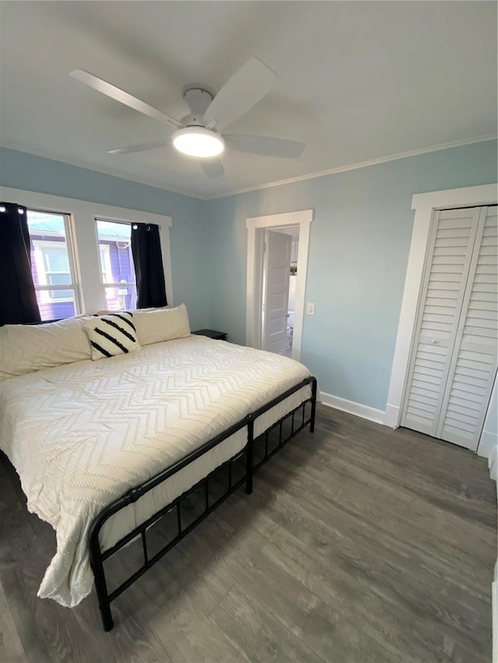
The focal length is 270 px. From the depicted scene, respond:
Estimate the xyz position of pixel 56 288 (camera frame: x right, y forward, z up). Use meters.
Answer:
(-1.92, 2.67, 0.43)

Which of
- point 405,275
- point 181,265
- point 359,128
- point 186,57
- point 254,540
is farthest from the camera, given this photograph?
point 181,265

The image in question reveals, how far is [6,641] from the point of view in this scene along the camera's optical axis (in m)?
1.09

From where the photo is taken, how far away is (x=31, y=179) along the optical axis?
7.73 ft

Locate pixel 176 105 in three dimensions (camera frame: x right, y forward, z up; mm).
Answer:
(-448, 1646, 1393)

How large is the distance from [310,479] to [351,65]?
2.49 meters

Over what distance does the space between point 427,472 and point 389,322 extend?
1270 millimetres

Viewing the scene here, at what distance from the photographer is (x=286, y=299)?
4273 mm

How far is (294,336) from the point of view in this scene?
127 inches

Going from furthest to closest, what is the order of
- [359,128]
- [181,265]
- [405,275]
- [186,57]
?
[181,265]
[405,275]
[359,128]
[186,57]

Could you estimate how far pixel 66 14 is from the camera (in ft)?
3.49

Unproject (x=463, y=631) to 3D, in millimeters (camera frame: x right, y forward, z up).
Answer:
(936, 1168, -1312)

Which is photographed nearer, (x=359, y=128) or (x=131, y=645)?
(x=131, y=645)

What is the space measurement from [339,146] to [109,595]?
307 cm

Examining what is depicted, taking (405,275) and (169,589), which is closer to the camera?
(169,589)

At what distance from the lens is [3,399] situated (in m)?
1.68

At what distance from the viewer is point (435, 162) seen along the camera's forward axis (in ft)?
7.03

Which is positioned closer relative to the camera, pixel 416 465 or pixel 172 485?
pixel 172 485

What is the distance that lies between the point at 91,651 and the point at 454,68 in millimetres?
3053

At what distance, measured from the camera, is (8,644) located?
1085 millimetres

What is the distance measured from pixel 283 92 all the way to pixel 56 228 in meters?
2.40

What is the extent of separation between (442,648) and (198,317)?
12.0 feet

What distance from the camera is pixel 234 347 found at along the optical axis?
277 cm
